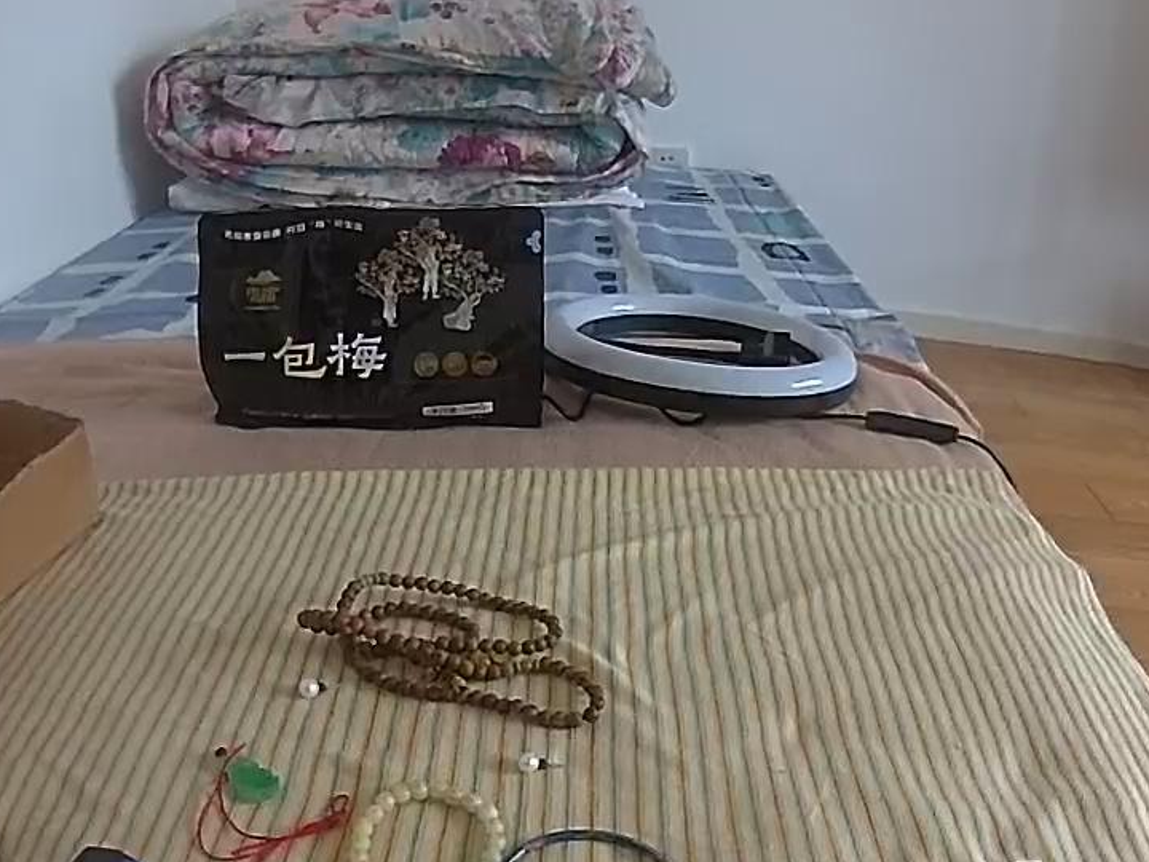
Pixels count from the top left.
Q: Which way should the black printed bag located at (374, 337) slide to get farther from the centre of the photo, right or left?
A: left
Q: If the black printed bag located at (374, 337) were pushed directly away from the centre of the photo, which way would it move in the image, right or left?
A: left
